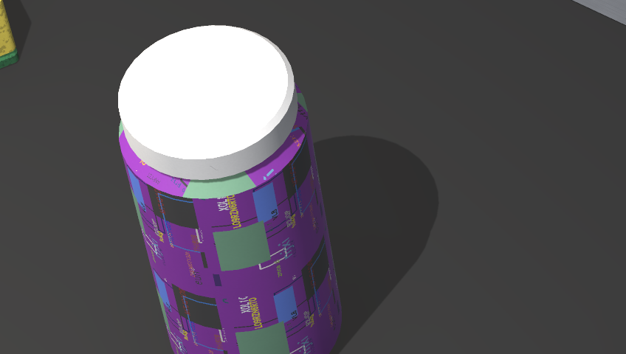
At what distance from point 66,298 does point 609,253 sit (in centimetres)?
21.3

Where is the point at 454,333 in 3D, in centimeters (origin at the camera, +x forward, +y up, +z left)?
(105.1, -6.0, -5.4)

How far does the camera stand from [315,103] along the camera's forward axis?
1.13m

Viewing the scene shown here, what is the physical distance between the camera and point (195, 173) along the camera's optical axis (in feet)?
3.09

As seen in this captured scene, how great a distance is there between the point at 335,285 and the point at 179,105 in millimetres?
122

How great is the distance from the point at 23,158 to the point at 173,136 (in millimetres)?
204

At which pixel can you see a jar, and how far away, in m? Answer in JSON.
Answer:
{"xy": [229, 195], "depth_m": 0.947}

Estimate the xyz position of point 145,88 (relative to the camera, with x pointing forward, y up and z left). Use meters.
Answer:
(0.956, 0.031, 0.058)

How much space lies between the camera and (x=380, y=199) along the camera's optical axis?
1097 millimetres

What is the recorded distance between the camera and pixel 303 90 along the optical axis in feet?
3.73

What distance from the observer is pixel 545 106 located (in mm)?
1118

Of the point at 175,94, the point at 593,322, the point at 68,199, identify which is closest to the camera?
the point at 175,94

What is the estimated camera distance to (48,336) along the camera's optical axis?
1072 millimetres

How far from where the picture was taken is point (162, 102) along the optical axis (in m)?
0.95

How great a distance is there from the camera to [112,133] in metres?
1.14

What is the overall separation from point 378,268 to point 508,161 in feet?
0.24

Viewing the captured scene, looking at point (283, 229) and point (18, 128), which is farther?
point (18, 128)
